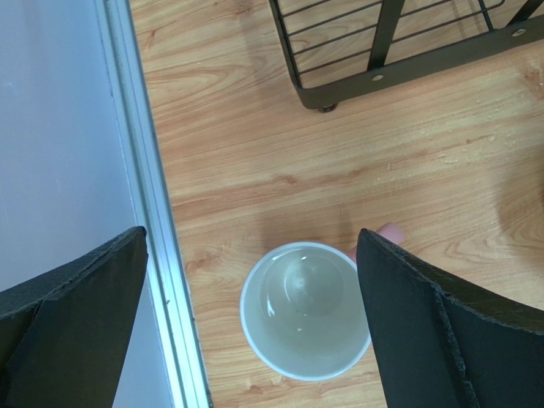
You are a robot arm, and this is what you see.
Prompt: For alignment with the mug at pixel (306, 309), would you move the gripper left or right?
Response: right

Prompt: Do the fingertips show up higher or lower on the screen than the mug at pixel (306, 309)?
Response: higher

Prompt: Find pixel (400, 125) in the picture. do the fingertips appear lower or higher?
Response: lower

